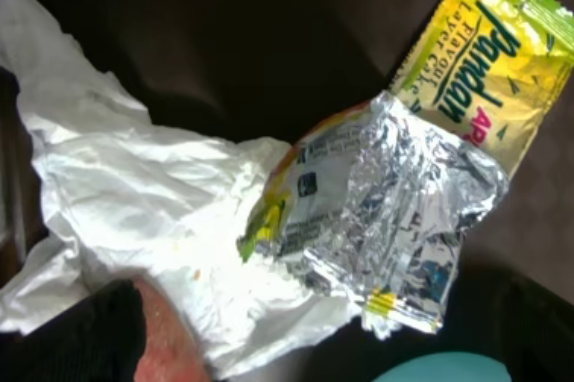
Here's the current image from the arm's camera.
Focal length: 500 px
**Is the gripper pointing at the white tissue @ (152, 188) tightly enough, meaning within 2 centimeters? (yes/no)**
No

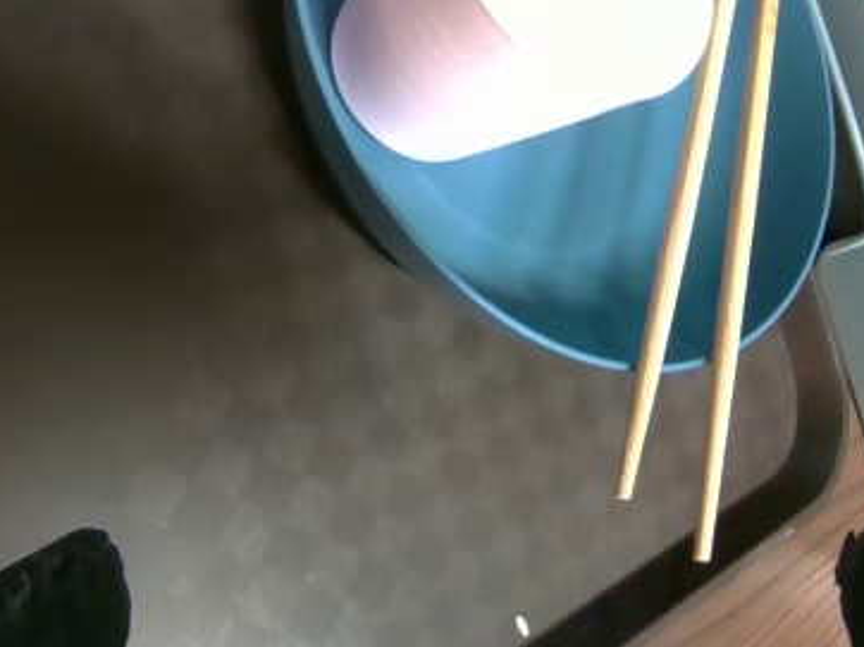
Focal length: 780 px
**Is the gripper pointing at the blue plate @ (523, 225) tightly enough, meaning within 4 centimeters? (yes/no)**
Yes

